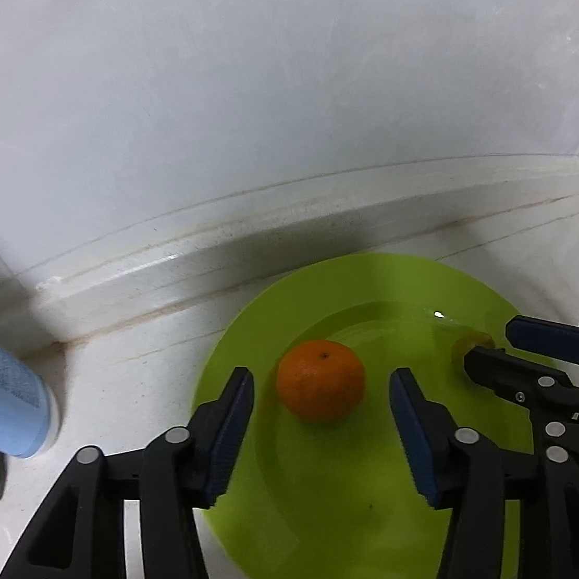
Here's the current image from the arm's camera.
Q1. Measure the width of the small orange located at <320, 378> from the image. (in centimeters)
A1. 4.2 cm

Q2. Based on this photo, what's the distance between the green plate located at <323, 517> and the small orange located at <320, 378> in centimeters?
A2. 7.3 cm

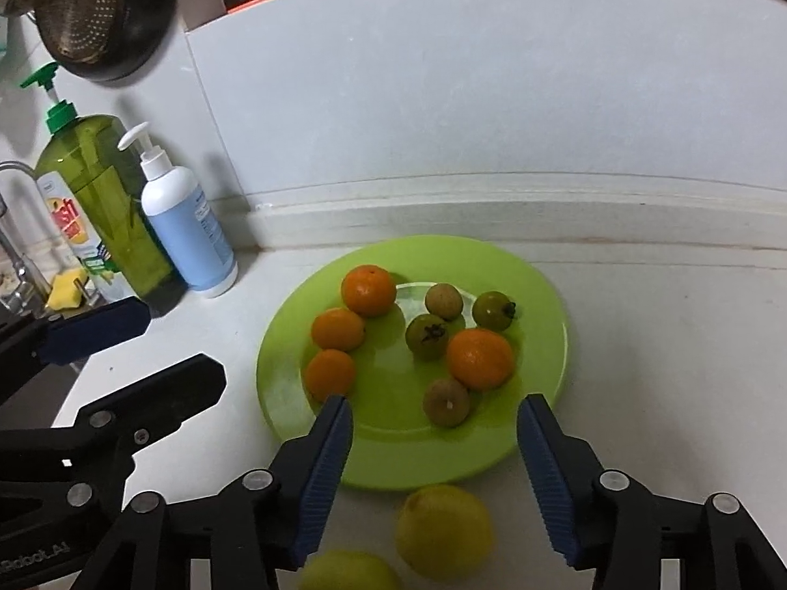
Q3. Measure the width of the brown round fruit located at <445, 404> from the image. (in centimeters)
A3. 2.7 cm

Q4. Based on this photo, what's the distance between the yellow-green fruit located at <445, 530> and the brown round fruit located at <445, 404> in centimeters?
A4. 8.0 cm

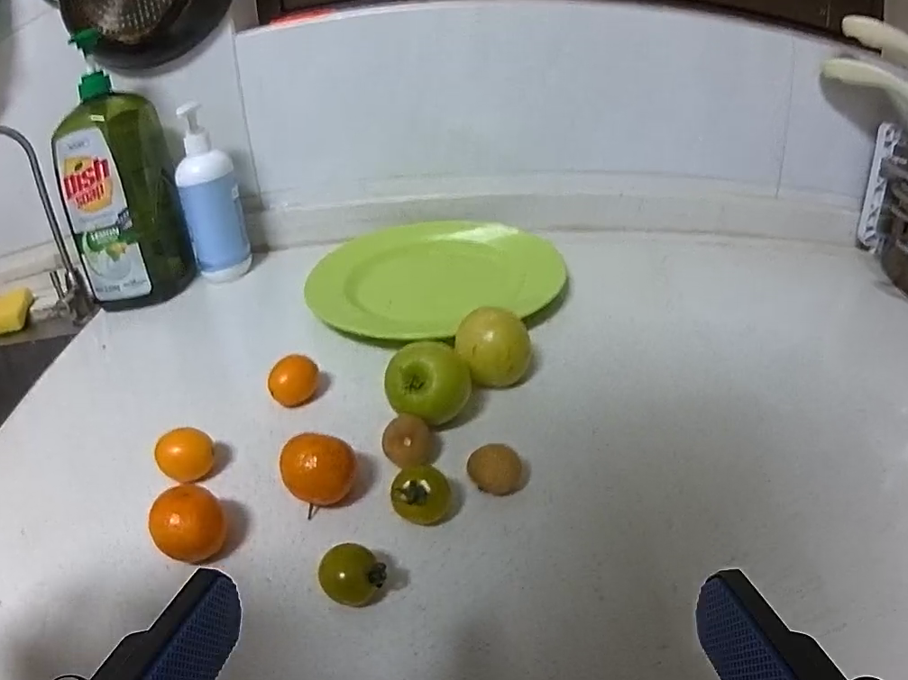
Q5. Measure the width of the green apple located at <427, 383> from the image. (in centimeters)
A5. 5.0 cm

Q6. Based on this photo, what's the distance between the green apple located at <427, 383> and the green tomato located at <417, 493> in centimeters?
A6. 7.3 cm

